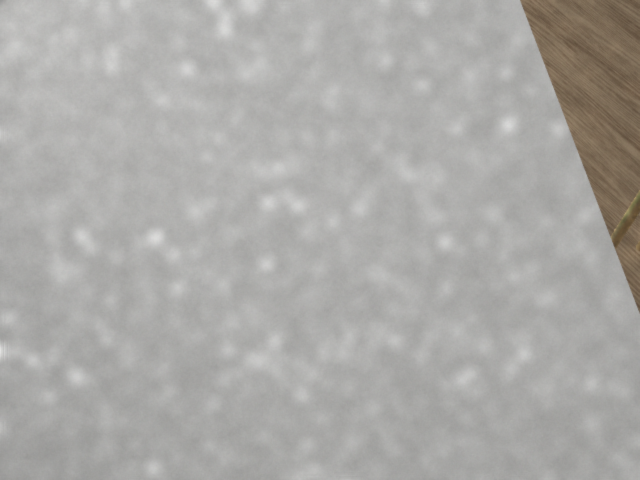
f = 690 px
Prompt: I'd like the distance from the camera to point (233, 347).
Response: 120 mm

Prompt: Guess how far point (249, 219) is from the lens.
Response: 135 mm

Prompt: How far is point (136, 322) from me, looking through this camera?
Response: 123 mm

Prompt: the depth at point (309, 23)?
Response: 165 mm

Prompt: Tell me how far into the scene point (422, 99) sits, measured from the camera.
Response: 152 mm

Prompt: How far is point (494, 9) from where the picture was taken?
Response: 167 mm

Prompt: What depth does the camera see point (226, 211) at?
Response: 136 mm

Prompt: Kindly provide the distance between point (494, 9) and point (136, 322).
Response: 112 mm

